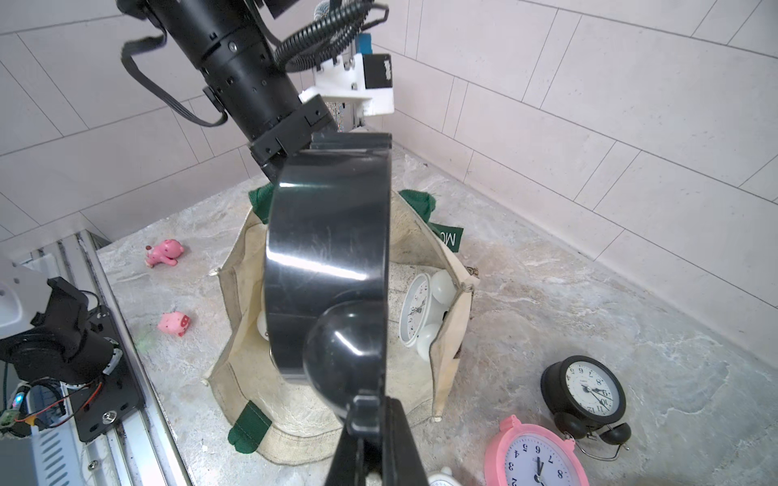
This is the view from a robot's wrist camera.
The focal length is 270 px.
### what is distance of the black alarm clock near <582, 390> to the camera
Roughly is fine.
36 centimeters

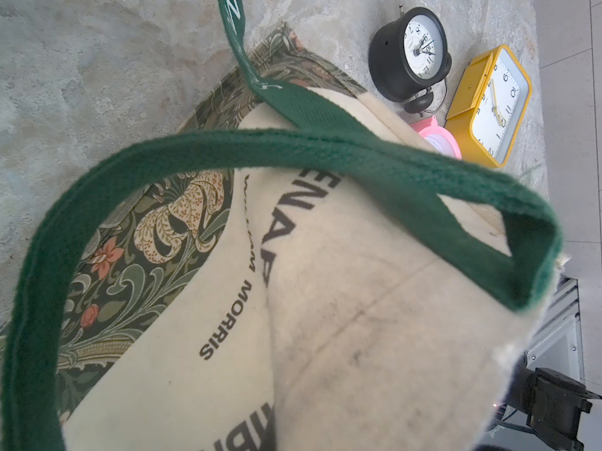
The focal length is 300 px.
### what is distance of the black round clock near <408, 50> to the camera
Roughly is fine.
36 centimeters

